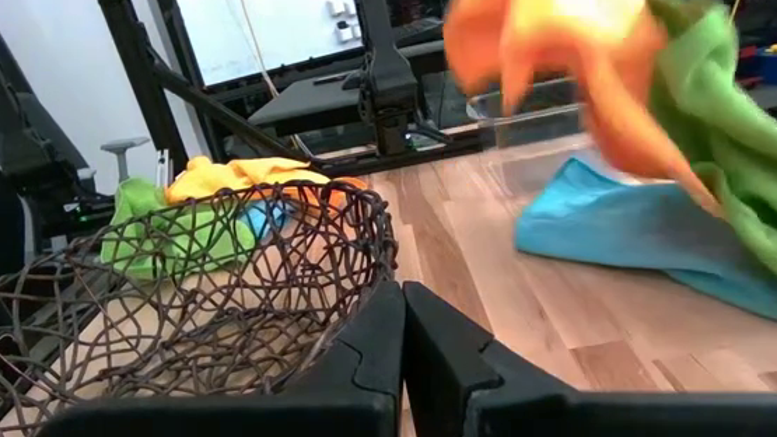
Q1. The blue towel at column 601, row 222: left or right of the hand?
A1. right

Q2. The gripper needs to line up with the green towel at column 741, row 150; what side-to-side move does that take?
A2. 24.4 cm to the right

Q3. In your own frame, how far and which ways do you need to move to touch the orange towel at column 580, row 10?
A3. 13.1 cm to the right, 8.3 cm up, 23.1 cm forward

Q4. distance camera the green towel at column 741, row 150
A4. 30.5 cm

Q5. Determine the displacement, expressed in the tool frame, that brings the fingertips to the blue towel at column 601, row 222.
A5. 20.7 cm to the right, 8.9 cm down, 29.6 cm forward

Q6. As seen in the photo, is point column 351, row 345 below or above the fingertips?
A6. below

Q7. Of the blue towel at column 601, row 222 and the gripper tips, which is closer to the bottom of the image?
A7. the gripper tips

